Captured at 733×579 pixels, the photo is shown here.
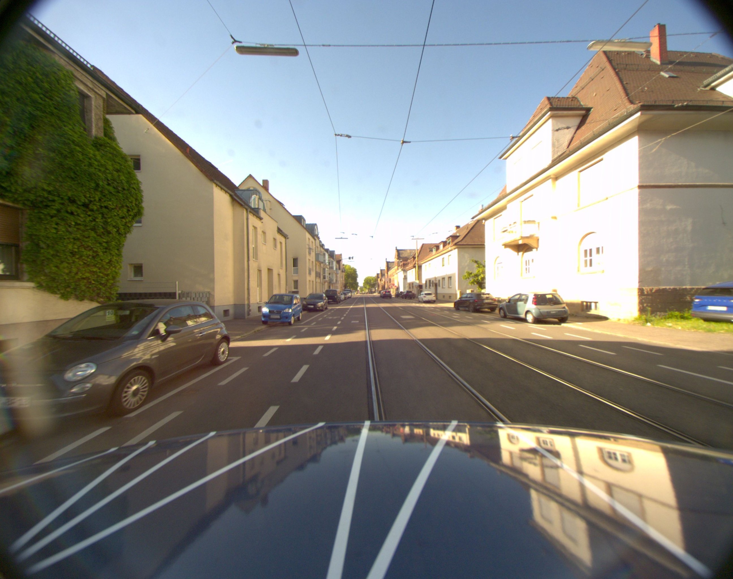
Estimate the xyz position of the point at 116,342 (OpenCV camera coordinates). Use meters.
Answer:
(-3.73, 0.74, 3.82)

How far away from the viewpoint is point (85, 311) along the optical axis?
6544 mm

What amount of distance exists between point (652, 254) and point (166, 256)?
22.0 meters

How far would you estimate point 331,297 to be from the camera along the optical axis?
3260 cm

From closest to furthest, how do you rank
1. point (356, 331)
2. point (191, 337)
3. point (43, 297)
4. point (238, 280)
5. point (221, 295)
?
point (191, 337) < point (43, 297) < point (356, 331) < point (221, 295) < point (238, 280)

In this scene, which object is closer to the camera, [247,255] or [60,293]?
[60,293]

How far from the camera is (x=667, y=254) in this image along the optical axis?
35.1 ft

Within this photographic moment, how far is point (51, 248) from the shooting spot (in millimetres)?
5595

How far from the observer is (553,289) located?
49.6ft

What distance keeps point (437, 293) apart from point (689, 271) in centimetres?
3048

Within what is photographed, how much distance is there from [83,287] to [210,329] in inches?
152

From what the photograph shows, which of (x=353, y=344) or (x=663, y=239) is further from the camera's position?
(x=663, y=239)

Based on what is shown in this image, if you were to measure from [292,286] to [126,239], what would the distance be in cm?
2434

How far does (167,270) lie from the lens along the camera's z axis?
42.0 feet

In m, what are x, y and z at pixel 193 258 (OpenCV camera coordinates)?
(-8.69, -1.66, 12.82)

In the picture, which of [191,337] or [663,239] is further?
[663,239]

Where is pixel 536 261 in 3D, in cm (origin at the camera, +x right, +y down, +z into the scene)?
(1084, -197, 1659)

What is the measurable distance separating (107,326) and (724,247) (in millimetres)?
20273

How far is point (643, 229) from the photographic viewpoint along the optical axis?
10.7 metres

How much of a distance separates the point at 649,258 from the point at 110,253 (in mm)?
18915

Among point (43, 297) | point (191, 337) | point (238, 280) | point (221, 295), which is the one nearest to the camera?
point (191, 337)

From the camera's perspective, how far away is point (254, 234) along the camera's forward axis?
16.6m

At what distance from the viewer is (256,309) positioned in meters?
16.5
